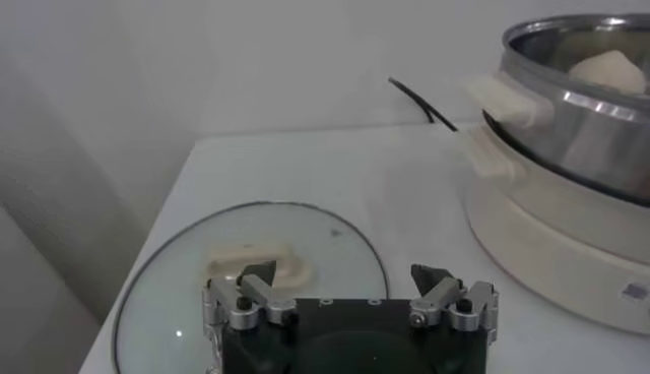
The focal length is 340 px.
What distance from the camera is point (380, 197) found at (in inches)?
19.00

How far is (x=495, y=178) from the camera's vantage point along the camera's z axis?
315mm

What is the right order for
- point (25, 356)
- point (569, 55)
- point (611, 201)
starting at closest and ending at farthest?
point (611, 201)
point (569, 55)
point (25, 356)

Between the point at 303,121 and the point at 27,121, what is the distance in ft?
1.561

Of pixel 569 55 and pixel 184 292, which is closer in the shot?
pixel 184 292

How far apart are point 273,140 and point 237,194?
0.519ft

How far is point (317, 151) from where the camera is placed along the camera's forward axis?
57.8 cm

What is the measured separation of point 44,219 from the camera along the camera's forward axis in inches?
27.40

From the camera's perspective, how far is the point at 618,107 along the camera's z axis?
0.237 meters

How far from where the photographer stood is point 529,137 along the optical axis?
11.72 inches

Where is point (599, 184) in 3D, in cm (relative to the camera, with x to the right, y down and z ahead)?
(21.8, -0.3, 26.5)

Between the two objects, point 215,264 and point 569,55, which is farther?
point 569,55

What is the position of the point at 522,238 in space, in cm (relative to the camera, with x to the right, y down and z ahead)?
(20.2, 5.1, 34.2)

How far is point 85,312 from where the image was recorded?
671 millimetres

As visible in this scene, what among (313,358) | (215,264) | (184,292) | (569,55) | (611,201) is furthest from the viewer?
(569,55)

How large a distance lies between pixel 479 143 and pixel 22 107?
70.9cm

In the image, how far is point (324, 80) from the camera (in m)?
0.585

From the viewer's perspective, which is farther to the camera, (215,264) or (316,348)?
(215,264)

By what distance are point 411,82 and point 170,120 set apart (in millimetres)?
440

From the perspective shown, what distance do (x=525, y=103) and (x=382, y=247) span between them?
21.9cm

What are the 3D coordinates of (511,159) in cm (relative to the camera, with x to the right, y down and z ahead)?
(17.5, -2.8, 31.6)

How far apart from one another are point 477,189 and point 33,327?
2.393 feet

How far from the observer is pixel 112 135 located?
603mm
